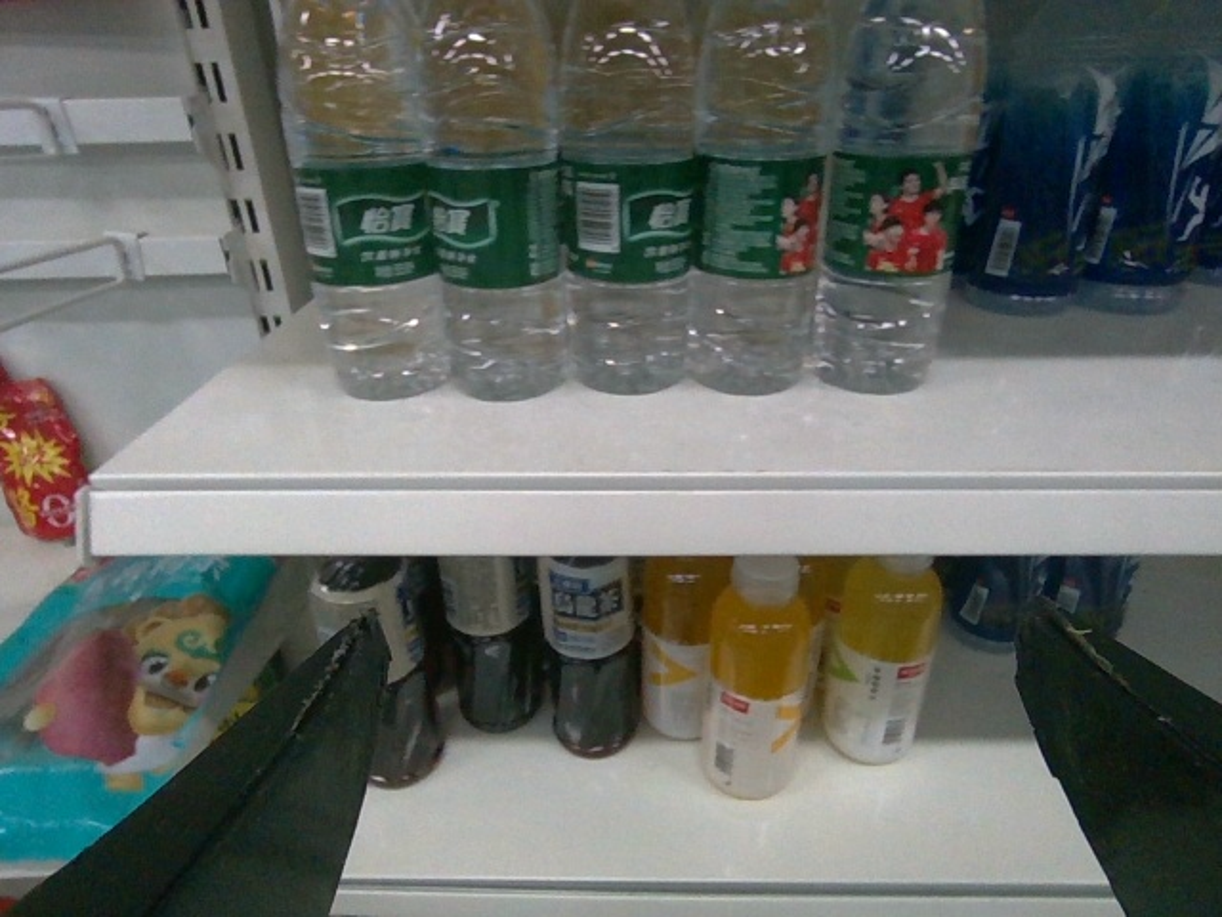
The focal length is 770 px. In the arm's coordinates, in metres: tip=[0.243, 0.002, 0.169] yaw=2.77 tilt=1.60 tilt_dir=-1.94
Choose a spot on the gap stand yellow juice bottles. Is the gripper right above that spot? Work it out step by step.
Gap stand yellow juice bottles: at (758, 669)
Going straight down, the gripper lands: below the image
Gap right in the image ~ 0.070 m
Gap up in the image ~ 0.277 m
Image right, in the arm's axes = (cos(yaw), sin(yaw)) = (cos(2.77), sin(2.77)) = (-0.932, 0.363)
Image up, in the arm's axes = (-sin(yaw), cos(yaw)) = (-0.363, -0.932)
Move = gap right * image right + gap up * image up = 0.070 * (-0.932, 0.363) + 0.277 * (-0.363, -0.932) = (-0.166, -0.233) m
Goal = tip + move = (0.243, 0.002) + (-0.166, -0.233) = (0.077, -0.231) m
Length of the move = sqrt((-0.166)**2 + (-0.233)**2) = 0.286 m
Lined up (within 0.02 m)? 0.286 >= 0.02, so no
